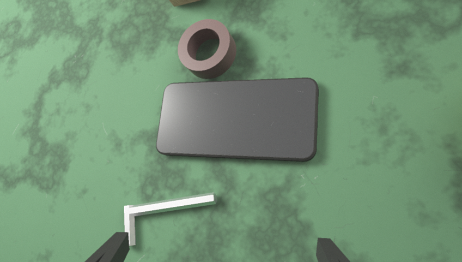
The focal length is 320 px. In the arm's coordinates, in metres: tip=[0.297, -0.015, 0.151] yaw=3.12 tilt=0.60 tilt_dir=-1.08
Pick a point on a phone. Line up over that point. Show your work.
Phone: at (241, 119)
Spot straight below the gripper: (291, 227)
Error right in the image: about -0.040 m
Error up in the image: about 0.086 m
Image right, in the arm's axes = (cos(yaw), sin(yaw)) = (cos(3.12), sin(3.12)) = (-1.000, 0.022)
Image up, in the arm's axes = (-sin(yaw), cos(yaw)) = (-0.022, -1.000)
Move = error right * image right + error up * image up = -0.040 * (-1.000, 0.022) + 0.086 * (-0.022, -1.000) = (0.038, -0.087) m
Target = tip + move = (0.297, -0.015) + (0.038, -0.087) = (0.335, -0.102) m
Length of the move = sqrt(0.038^2 + (-0.087)^2) = 0.095 m
Lined up before moving (within 0.02 m)? 0.095 >= 0.02, so no
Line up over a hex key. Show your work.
Hex key: at (162, 208)
Spot straight below the gripper: (291, 227)
Error right in the image: about -0.109 m
Error up in the image: about 0.012 m
Image right, in the arm's axes = (cos(yaw), sin(yaw)) = (cos(3.12), sin(3.12)) = (-1.000, 0.022)
Image up, in the arm's axes = (-sin(yaw), cos(yaw)) = (-0.022, -1.000)
Move = error right * image right + error up * image up = -0.109 * (-1.000, 0.022) + 0.012 * (-0.022, -1.000) = (0.109, -0.014) m
Target = tip + move = (0.297, -0.015) + (0.109, -0.014) = (0.406, -0.029) m
Length of the move = sqrt(0.109^2 + (-0.014)^2) = 0.110 m
Lined up before moving (within 0.02 m)? 0.110 >= 0.02, so no
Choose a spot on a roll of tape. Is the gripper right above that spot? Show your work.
Roll of tape: at (198, 38)
Spot straight below the gripper: (291, 227)
Error right in the image: about -0.083 m
Error up in the image: about 0.169 m
Image right, in the arm's axes = (cos(yaw), sin(yaw)) = (cos(3.12), sin(3.12)) = (-1.000, 0.022)
Image up, in the arm's axes = (-sin(yaw), cos(yaw)) = (-0.022, -1.000)
Move = error right * image right + error up * image up = -0.083 * (-1.000, 0.022) + 0.169 * (-0.022, -1.000) = (0.079, -0.171) m
Target = tip + move = (0.297, -0.015) + (0.079, -0.171) = (0.376, -0.186) m
Length of the move = sqrt(0.079^2 + (-0.171)^2) = 0.188 m
Lined up (within 0.02 m)? 0.188 >= 0.02, so no
